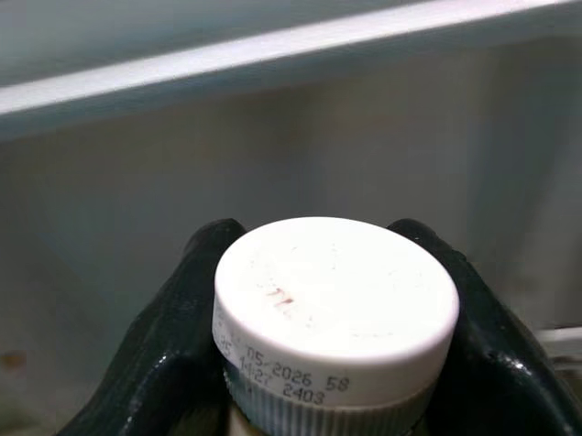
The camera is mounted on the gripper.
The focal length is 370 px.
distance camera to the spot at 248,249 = 66 mm.
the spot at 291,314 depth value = 55 mm.
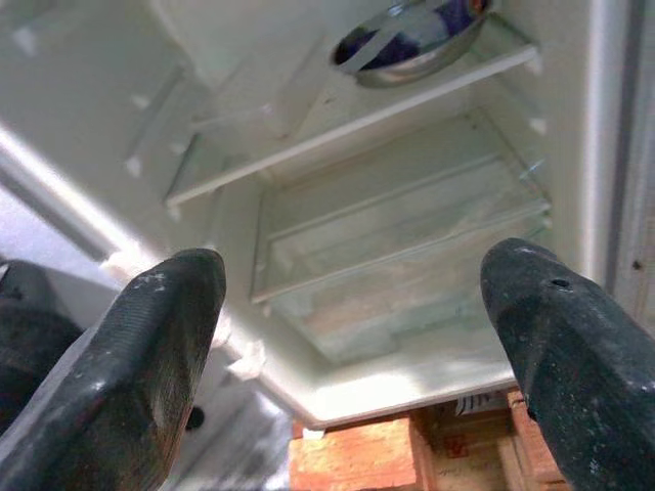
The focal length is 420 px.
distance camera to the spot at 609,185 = 339 mm.
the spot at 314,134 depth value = 407 mm.
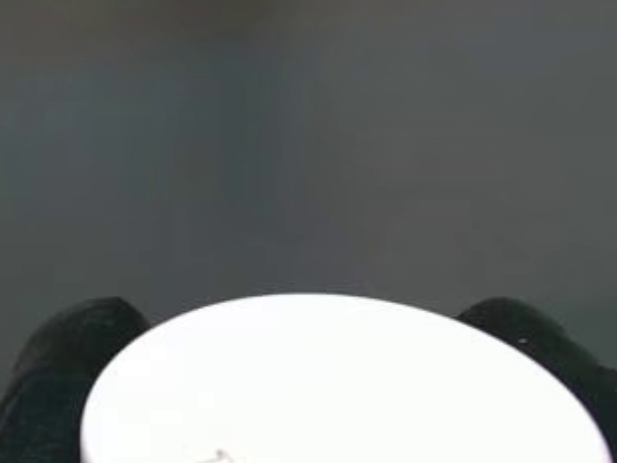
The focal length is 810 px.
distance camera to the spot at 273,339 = 68 mm.
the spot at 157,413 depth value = 59 mm.
